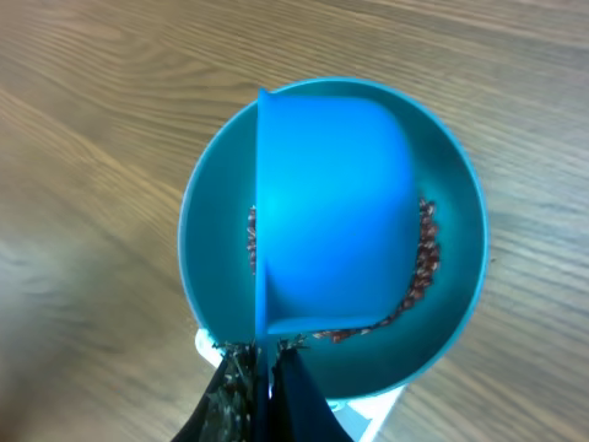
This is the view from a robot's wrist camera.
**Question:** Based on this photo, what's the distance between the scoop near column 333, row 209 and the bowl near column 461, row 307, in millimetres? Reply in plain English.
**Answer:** Straight line: 122 mm.

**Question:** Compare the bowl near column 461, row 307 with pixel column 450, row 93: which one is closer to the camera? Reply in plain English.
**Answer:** That's the bowl near column 461, row 307.

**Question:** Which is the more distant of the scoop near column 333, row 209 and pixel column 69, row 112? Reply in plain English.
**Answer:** Pixel column 69, row 112, I'd say.

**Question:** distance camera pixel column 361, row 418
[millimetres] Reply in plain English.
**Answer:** About 268 mm.

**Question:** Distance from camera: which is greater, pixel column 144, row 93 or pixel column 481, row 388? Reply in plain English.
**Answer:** pixel column 144, row 93

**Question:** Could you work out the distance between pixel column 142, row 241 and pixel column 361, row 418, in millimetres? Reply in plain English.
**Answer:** Close to 247 mm.

